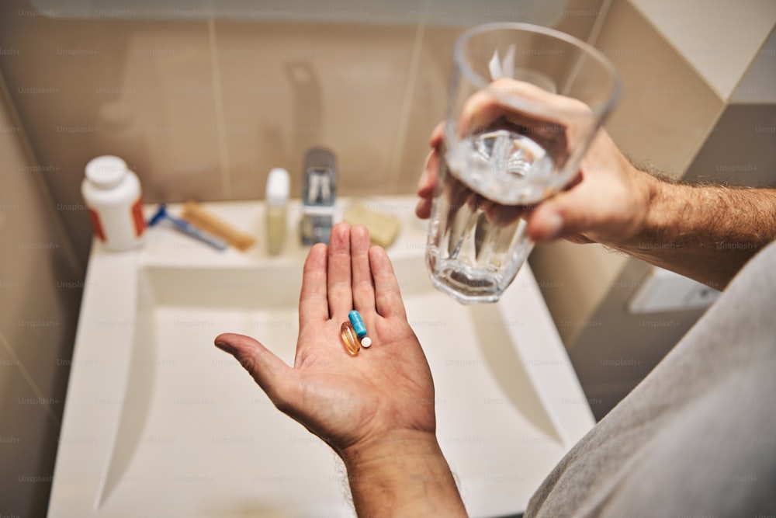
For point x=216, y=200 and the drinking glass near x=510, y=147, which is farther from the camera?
point x=216, y=200
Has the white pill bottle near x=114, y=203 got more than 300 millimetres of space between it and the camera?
yes
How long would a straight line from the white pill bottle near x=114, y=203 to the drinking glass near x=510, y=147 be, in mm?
around 366 millimetres
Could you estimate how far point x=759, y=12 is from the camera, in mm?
around 520 millimetres
